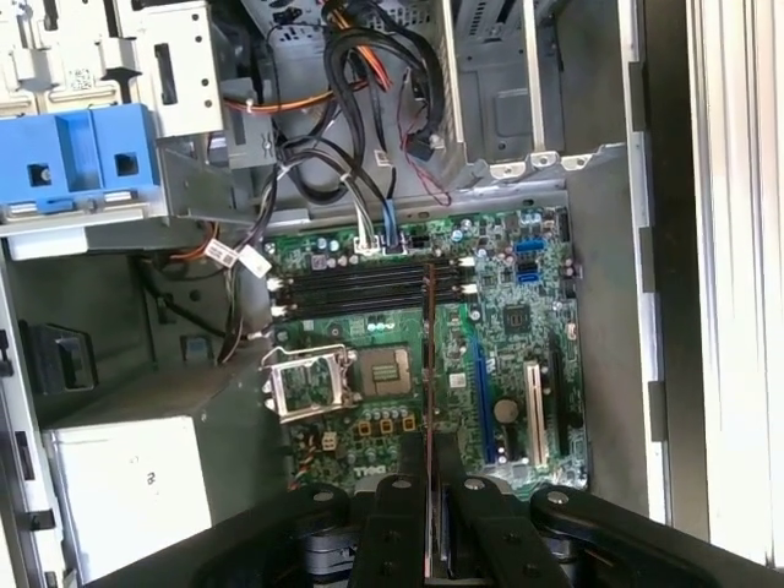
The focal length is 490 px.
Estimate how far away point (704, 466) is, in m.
0.24
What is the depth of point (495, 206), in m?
0.38
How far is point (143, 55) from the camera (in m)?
0.23
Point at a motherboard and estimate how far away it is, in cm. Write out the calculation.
Location: (505, 386)
Edges: (286, 366), (578, 350)
Size in the image = √((578 − 286)² + (366 − 350)²) = 292 px
Physical size ≈ 23.3 cm
Depth = focal length × physical size / size in the image = 490 × 23.3 / 292 = 39.1 cm
